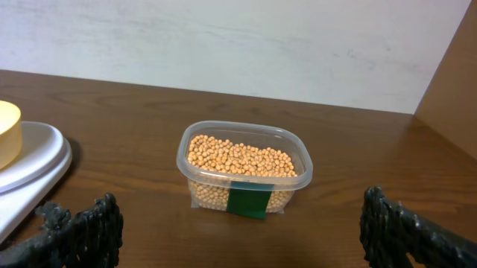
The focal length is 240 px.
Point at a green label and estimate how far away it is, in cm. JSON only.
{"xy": [247, 203], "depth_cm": 27.7}
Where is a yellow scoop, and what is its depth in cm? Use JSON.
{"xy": [10, 115], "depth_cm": 27.3}
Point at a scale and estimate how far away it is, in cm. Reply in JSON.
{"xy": [30, 175], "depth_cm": 26.7}
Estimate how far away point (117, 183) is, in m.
0.315
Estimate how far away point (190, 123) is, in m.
0.467
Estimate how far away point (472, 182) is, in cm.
42.0
